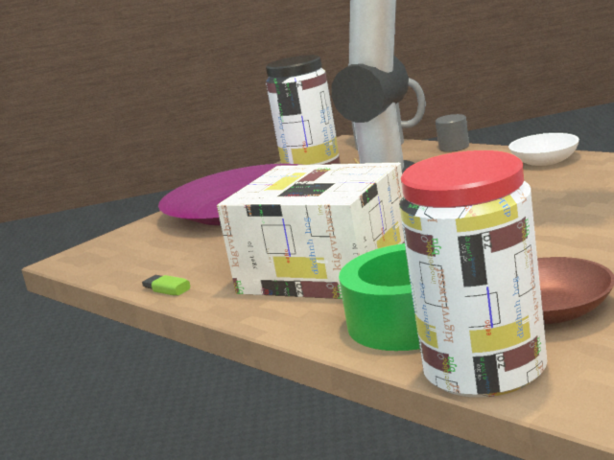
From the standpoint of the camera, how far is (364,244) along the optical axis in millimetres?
824

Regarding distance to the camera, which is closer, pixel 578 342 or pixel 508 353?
pixel 508 353

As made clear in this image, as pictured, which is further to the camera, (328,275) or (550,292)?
(328,275)

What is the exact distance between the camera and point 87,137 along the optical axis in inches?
177.08

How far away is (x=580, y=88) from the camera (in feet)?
15.46

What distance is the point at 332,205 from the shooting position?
0.81 meters

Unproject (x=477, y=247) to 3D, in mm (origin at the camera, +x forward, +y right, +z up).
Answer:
(600, 109, -11)

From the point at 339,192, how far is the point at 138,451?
166.7 centimetres

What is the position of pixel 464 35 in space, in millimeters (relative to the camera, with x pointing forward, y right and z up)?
(4561, 766, 943)

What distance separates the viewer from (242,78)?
14.754ft

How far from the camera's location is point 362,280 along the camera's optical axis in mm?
779

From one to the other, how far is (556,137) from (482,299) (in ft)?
1.92

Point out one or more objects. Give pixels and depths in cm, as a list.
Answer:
- plug (167, 285): 91.7 cm
- cylinder (452, 132): 122.0 cm

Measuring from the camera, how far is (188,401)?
2537 mm

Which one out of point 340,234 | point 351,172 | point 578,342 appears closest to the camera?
point 578,342

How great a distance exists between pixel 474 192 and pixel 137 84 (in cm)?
401.8

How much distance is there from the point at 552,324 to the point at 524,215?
15.2cm

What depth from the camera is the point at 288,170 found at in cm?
93.6
